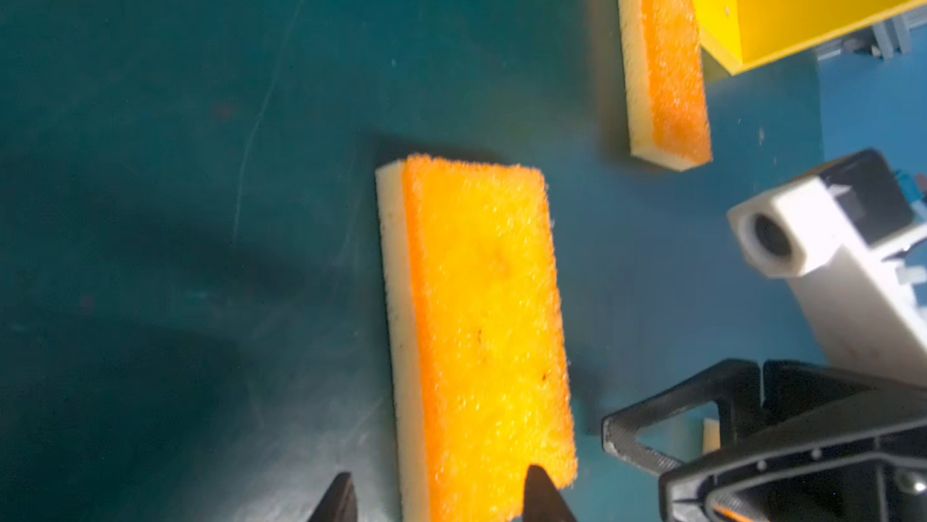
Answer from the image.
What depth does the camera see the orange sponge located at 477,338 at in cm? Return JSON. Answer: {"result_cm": 14.6}
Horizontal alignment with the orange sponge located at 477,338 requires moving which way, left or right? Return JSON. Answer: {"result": "right"}
